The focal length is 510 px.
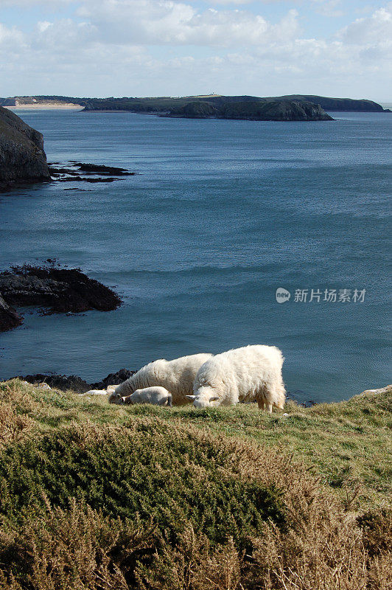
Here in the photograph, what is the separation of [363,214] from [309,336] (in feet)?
85.5

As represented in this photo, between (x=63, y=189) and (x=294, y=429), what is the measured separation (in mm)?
53726

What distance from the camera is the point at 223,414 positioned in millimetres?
9625

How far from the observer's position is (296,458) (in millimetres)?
7543

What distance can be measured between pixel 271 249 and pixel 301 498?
31.3 meters

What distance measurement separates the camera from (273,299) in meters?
27.1

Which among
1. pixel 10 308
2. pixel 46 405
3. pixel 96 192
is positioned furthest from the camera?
pixel 96 192

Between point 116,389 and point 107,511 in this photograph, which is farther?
point 116,389

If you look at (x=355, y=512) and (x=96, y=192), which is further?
(x=96, y=192)

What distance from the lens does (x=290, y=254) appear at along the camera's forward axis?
34.9 meters

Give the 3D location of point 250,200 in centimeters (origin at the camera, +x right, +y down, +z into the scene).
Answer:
(558, -967, 5275)

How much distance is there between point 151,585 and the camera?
460cm

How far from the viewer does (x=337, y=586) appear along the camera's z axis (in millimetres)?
4145

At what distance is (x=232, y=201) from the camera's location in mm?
52438

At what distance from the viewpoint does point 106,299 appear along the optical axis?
1022 inches

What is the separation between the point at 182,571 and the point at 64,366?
1579 centimetres

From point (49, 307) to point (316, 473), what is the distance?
20.6 m

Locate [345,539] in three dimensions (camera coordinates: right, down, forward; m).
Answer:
(1.43, 2.33, 4.89)

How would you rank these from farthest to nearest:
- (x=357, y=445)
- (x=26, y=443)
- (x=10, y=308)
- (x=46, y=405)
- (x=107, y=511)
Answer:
(x=10, y=308)
(x=46, y=405)
(x=357, y=445)
(x=26, y=443)
(x=107, y=511)

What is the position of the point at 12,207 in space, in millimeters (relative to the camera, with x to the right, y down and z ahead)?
(-17526, -8357, 49031)

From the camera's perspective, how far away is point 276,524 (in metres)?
5.51

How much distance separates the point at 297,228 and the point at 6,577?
39210 mm
